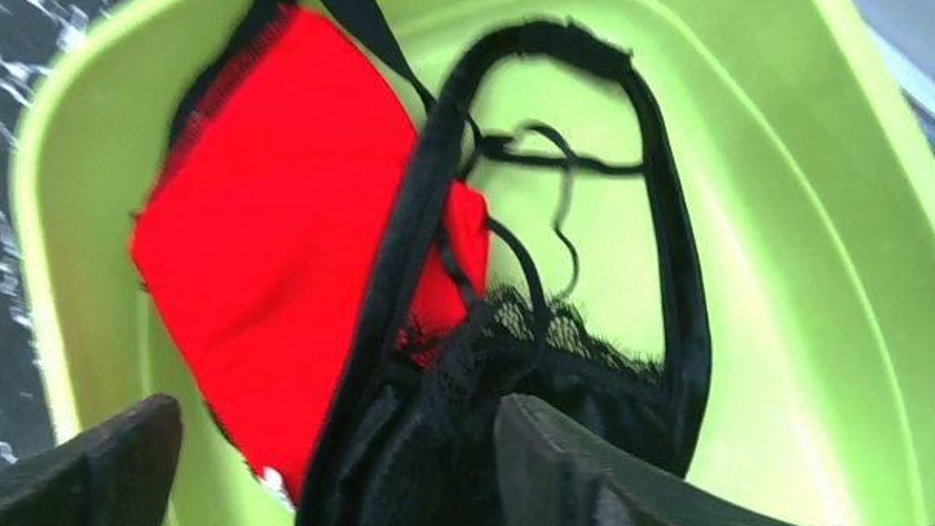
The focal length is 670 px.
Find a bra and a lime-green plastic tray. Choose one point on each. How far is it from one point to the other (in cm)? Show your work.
Bra: at (317, 229), depth ≈ 25.1 cm
Lime-green plastic tray: at (861, 437), depth ≈ 24.0 cm
Difference across the image ≈ 21.2 cm
Depth difference = 25.1 - 24.0 = 1.1 cm
Total distance = sqrt(difference across the image^2 + depth difference^2) = sqrt(21.2^2 + 1.1^2) = 21.2 cm
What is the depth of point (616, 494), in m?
0.087
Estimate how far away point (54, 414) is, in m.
0.228
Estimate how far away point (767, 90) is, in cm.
23.1
